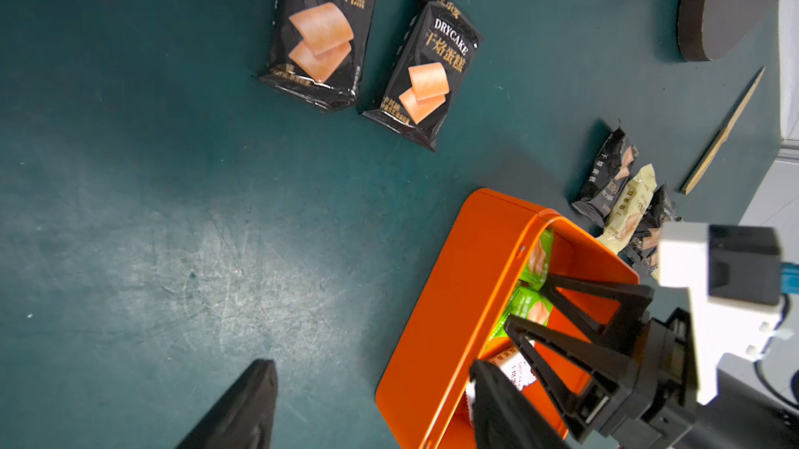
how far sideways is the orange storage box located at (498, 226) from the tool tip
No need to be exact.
right 0.08 m
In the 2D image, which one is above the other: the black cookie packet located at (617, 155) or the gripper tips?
the black cookie packet located at (617, 155)
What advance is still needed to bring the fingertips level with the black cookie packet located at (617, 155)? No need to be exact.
roughly 0.21 m
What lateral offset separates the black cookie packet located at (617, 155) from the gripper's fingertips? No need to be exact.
right 0.22 m
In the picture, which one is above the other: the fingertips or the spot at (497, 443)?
the fingertips
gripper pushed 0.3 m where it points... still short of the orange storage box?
no
